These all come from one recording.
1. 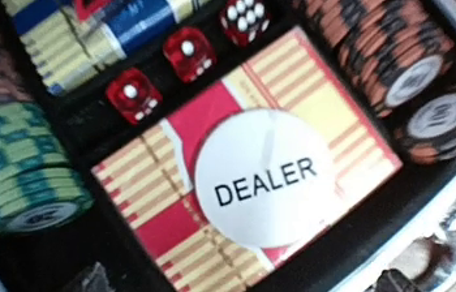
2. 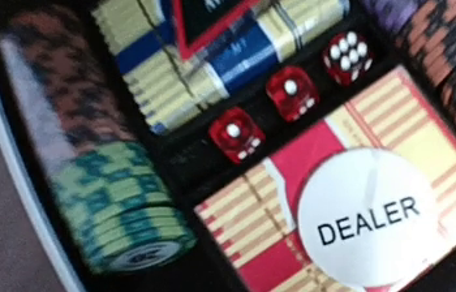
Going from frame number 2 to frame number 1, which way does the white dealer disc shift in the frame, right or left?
left
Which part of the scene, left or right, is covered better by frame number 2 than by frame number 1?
left
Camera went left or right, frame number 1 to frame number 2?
left
